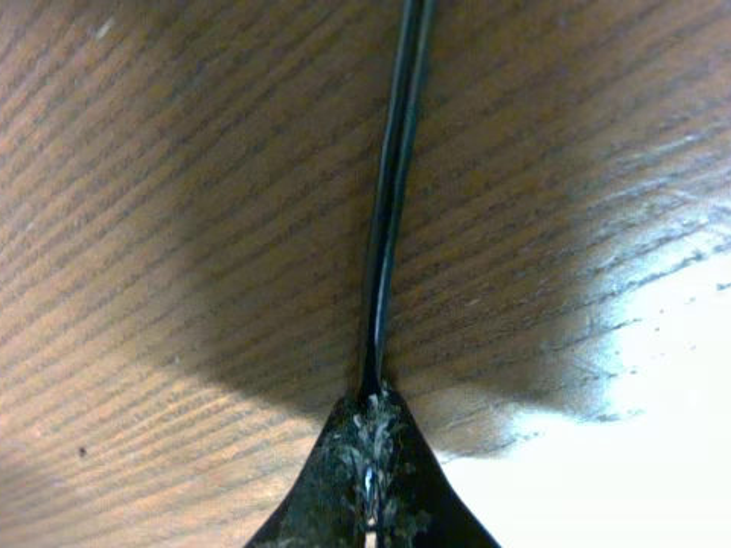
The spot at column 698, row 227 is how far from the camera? Approx. 0.071 m
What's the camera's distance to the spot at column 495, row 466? Approx. 0.095 m
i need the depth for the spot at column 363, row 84 Approx. 0.075 m
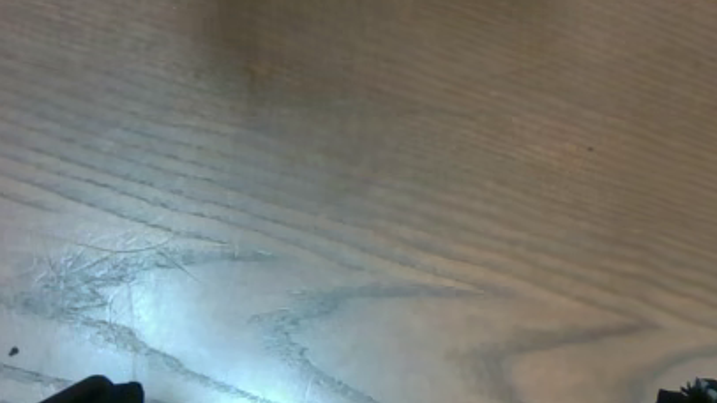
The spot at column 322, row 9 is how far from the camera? Approx. 0.252 m
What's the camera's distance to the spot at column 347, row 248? Approx. 0.274 m
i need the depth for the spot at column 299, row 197 Approx. 0.265 m
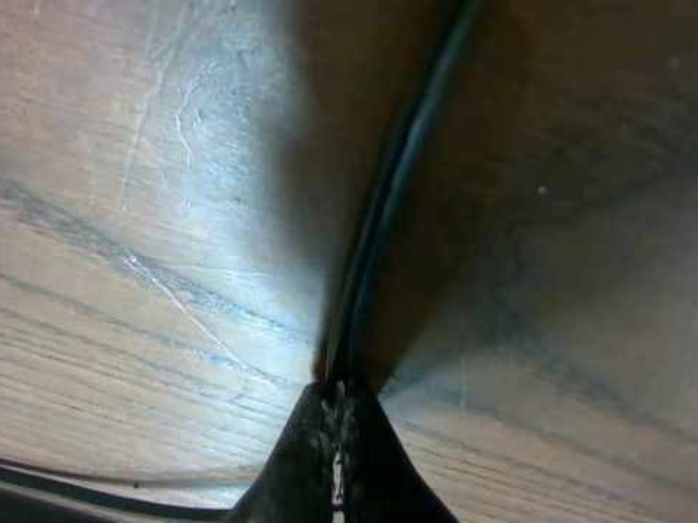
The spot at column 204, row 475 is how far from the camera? Approx. 0.127 m
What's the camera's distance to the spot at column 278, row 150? Approx. 0.064 m
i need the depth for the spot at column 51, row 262 Approx. 0.084 m
